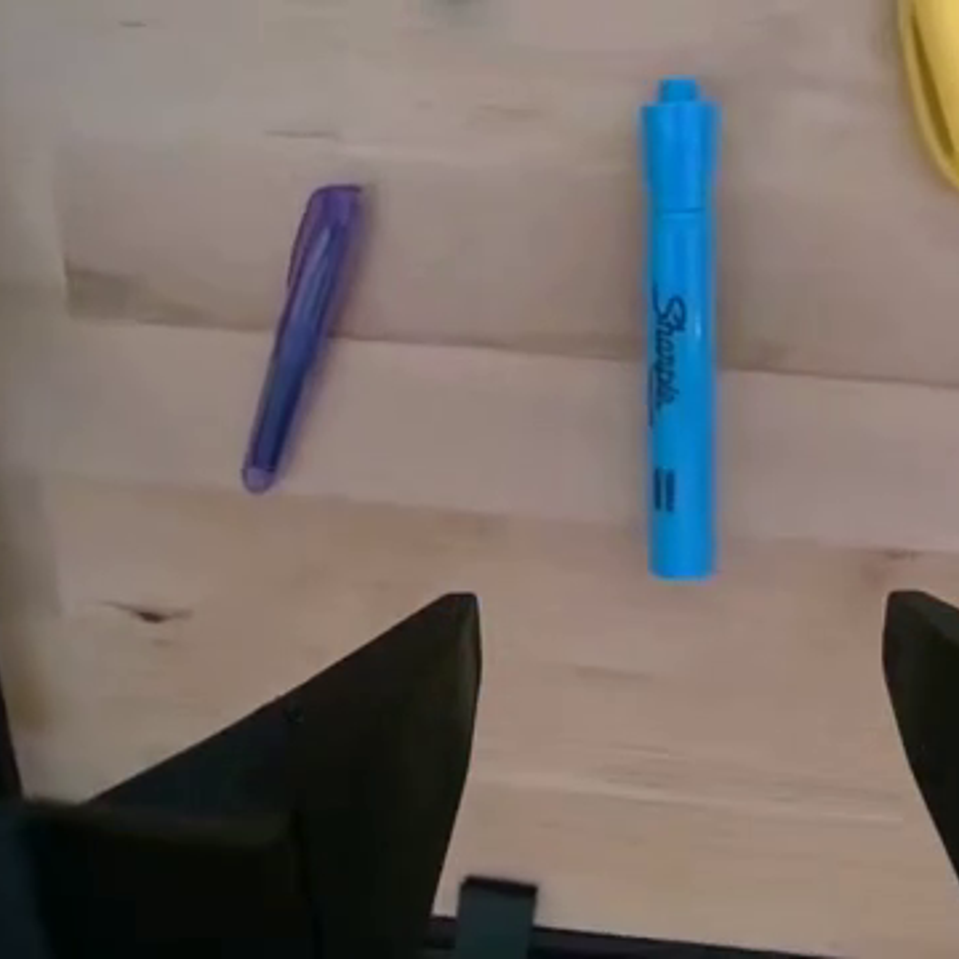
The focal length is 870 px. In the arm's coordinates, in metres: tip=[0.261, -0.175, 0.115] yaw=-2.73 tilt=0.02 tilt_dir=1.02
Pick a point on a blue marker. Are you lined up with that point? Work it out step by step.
Blue marker: pixel (675, 326)
Where the gripper would land: (662, 406)
Error right in the image ≈ 0.003 m
Error up in the image ≈ 0.019 m
Image right, in the arm's axes = (cos(yaw), sin(yaw)) = (cos(-2.73), sin(-2.73)) = (-0.916, -0.400)
Image up, in the arm's axes = (-sin(yaw), cos(yaw)) = (0.400, -0.916)
Move = error right × image right + error up × image up = 0.003 × (-0.916, -0.400) + 0.019 × (0.400, -0.916) = (0.005, -0.019) m
New position = tip + move = (0.261, -0.175) + (0.005, -0.019) = (0.266, -0.194) m
Distance to move = √(0.005² + (-0.019)²) = 0.01965 m
Lined up (within 0.02 m)? 0.01965 < 0.02, so yes
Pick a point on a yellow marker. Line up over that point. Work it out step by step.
Yellow marker: pixel (955, 97)
Where the gripper would land: (662, 406)
Error right in the image ≈ 0.065 m
Error up in the image ≈ 0.070 m
Image right, in the arm's axes = (cos(yaw), sin(yaw)) = (cos(-2.73), sin(-2.73)) = (-0.916, -0.400)
Image up, in the arm's axes = (-sin(yaw), cos(yaw)) = (0.400, -0.916)
Move = error right × image right + error up × image up = 0.065 × (-0.916, -0.400) + 0.070 × (0.400, -0.916) = (-0.032, -0.090) m
New position = tip + move = (0.261, -0.175) + (-0.032, -0.090) = (0.229, -0.265) m
Distance to move = √((-0.032)² + (-0.090)²) = 0.096 m
Lined up to begin with (within 0.02 m)? 0.096 ≥ 0.02, so no
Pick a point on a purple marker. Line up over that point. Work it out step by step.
Purple marker: pixel (299, 336)
Where the gripper would land: (662, 406)
Error right in the image ≈ -0.094 m
Error up in the image ≈ 0.015 m
Image right, in the arm's axes = (cos(yaw), sin(yaw)) = (cos(-2.73), sin(-2.73)) = (-0.916, -0.400)
Image up, in the arm's axes = (-sin(yaw), cos(yaw)) = (0.400, -0.916)
Move = error right × image right + error up × image up = -0.094 × (-0.916, -0.400) + 0.015 × (0.400, -0.916) = (0.092, 0.024) m
New position = tip + move = (0.261, -0.175) + (0.092, 0.024) = (0.353, -0.151) m
Distance to move = √(0.092² + 0.024²) = 0.095 m
Lined up to begin with (within 0.02 m)? 0.095 ≥ 0.02, so no
